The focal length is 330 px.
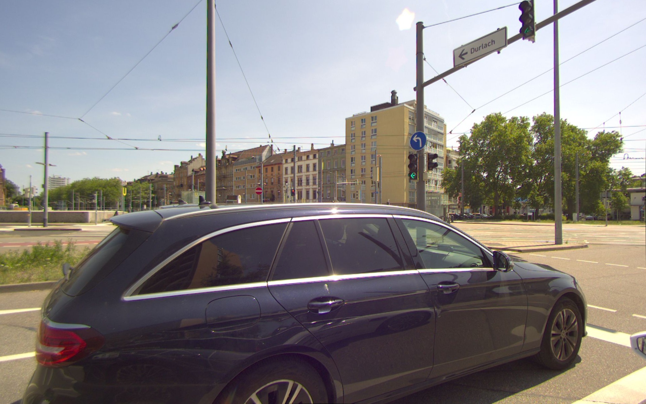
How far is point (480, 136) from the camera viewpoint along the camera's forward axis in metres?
68.5

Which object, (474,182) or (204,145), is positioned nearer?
(204,145)

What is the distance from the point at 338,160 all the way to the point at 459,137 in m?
27.2

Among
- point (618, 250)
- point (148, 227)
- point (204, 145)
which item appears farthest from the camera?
point (618, 250)

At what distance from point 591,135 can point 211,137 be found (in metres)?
82.7

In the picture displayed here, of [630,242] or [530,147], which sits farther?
[530,147]

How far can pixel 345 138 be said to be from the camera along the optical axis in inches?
3083

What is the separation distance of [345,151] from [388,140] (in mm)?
12089

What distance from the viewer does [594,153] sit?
213ft

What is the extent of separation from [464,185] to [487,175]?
14.0ft

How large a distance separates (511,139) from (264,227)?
6436 cm

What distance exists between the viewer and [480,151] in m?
64.9

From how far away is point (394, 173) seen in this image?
6906 cm

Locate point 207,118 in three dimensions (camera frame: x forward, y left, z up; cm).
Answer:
(892, 318, 223)

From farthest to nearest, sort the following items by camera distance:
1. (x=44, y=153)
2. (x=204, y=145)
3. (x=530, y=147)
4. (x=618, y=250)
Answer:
(x=530, y=147), (x=44, y=153), (x=618, y=250), (x=204, y=145)

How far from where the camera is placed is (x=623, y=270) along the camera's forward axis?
8.16m

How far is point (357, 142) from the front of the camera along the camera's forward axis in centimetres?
7576

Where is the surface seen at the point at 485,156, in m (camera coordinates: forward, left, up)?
(73.87, -35.65, 10.39)

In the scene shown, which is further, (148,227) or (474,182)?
(474,182)

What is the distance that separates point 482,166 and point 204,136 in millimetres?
64868

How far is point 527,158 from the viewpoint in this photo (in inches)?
2313

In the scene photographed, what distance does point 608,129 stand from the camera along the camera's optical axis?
64.5m

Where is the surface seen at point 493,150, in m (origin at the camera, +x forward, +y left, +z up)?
(59.99, -30.41, 9.33)
